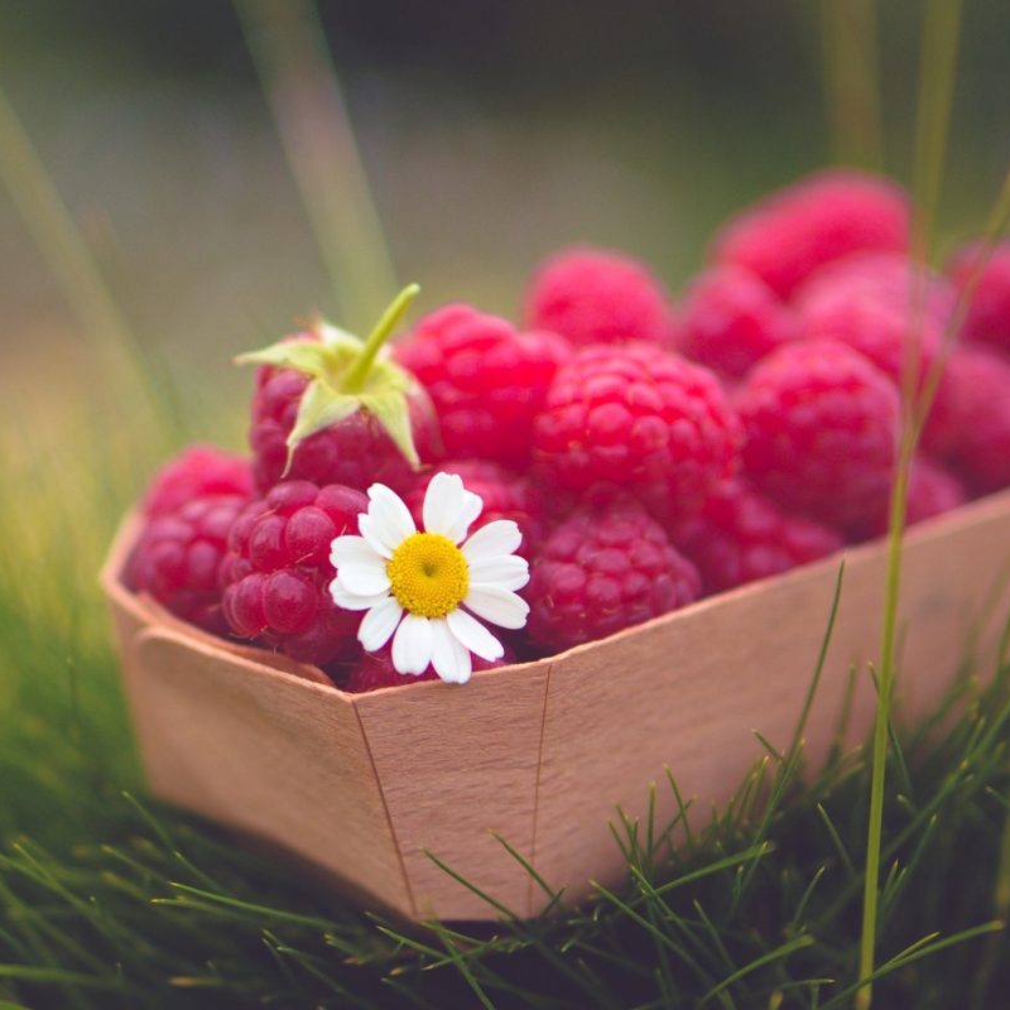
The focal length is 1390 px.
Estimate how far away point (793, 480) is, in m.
0.170
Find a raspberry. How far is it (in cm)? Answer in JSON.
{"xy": [636, 431], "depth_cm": 15.1}
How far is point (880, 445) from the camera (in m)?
0.169
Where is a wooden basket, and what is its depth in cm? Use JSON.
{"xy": [578, 713], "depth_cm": 14.2}
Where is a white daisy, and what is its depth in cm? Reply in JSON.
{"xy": [432, 578], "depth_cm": 13.9}
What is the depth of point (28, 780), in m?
0.189
